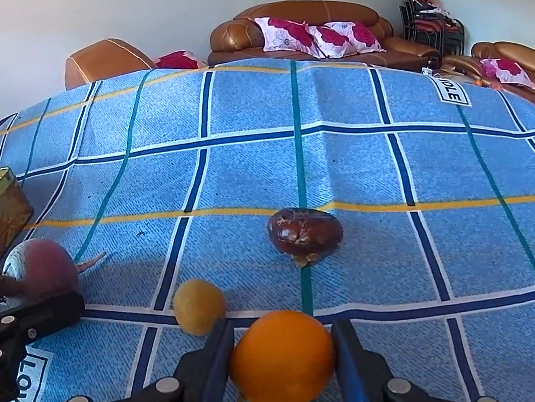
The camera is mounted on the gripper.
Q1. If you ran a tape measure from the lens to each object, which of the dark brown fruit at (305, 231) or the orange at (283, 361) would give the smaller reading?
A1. the orange

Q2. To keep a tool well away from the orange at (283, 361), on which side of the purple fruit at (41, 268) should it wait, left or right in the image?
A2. left

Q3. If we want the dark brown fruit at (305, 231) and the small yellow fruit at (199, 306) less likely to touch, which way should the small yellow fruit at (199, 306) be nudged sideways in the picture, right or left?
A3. left

